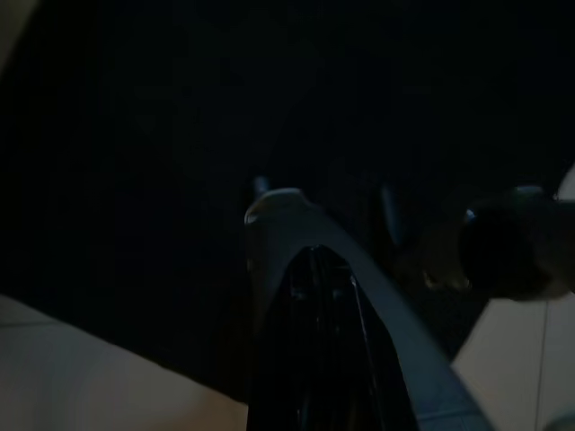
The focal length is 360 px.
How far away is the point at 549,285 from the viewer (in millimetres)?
258

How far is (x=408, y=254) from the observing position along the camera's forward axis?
54.8cm

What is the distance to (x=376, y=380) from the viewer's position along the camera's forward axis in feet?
0.22

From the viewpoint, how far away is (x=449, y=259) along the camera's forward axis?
1.147 ft

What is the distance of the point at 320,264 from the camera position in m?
0.09

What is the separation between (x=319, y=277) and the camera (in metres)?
0.09

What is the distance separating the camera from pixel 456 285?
0.36 m

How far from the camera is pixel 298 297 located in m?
0.08

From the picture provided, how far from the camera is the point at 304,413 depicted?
65 millimetres
